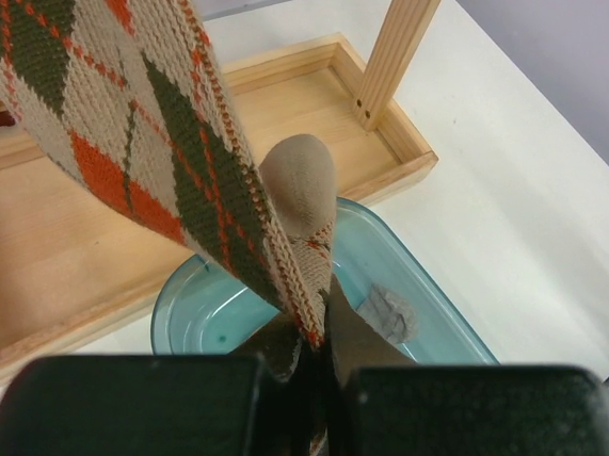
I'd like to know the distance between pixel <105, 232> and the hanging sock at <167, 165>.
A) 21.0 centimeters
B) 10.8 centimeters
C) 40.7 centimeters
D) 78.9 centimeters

C

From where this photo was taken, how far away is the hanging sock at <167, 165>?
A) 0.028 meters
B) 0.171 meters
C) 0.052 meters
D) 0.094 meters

D

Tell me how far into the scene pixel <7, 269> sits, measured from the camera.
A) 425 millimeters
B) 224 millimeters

A

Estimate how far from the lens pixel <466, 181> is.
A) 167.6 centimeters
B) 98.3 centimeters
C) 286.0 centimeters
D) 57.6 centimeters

D

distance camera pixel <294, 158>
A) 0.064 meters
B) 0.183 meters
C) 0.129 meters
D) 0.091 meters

C

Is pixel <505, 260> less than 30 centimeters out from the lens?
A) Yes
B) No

B

